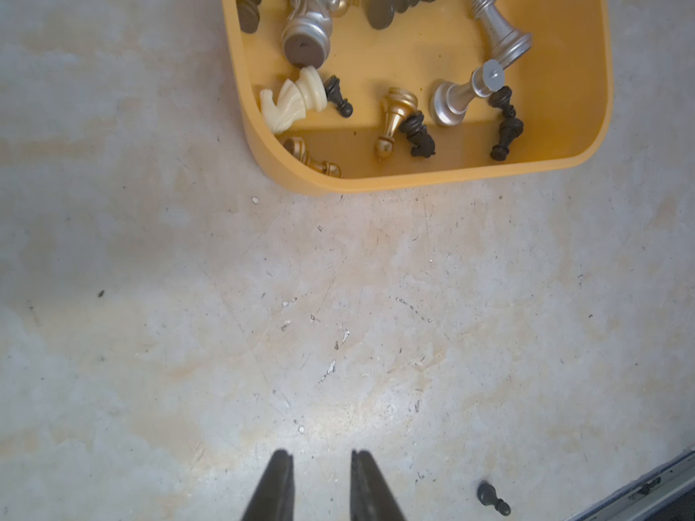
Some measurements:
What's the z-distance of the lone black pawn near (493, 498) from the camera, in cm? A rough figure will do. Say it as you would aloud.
Twenty-seven centimetres.
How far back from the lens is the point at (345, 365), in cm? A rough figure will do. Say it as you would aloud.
Twenty-three centimetres.
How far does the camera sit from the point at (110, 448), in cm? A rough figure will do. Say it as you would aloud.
Seventeen centimetres.
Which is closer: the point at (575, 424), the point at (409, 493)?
The point at (409, 493).
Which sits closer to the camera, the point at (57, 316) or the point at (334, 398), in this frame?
The point at (57, 316).
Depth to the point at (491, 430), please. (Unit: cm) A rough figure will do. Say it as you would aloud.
Twenty-eight centimetres.
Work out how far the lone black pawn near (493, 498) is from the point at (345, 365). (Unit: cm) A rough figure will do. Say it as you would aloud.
Sixteen centimetres.
